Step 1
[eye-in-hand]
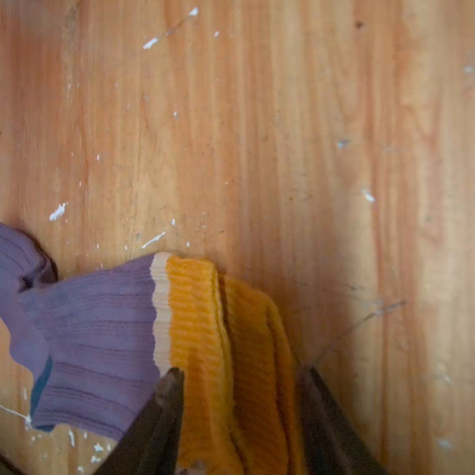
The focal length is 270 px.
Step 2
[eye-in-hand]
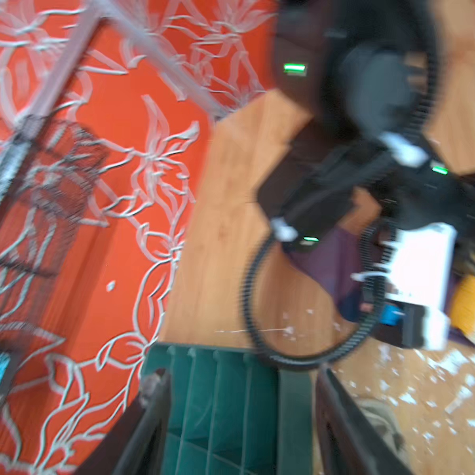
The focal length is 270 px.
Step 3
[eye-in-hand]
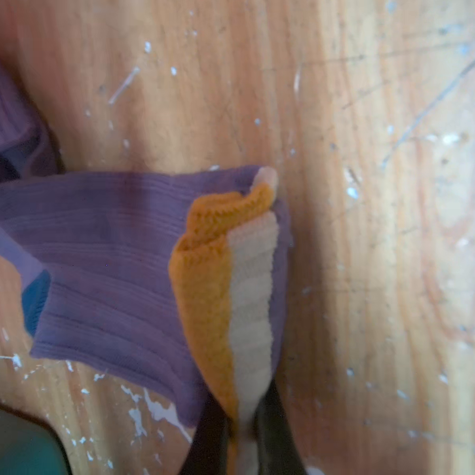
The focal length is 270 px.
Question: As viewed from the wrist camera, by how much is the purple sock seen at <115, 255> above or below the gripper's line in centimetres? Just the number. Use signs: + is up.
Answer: 2.8

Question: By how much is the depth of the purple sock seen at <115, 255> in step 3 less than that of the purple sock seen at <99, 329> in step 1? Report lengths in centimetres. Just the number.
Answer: 3.7

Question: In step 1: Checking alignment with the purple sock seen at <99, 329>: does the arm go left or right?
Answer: left

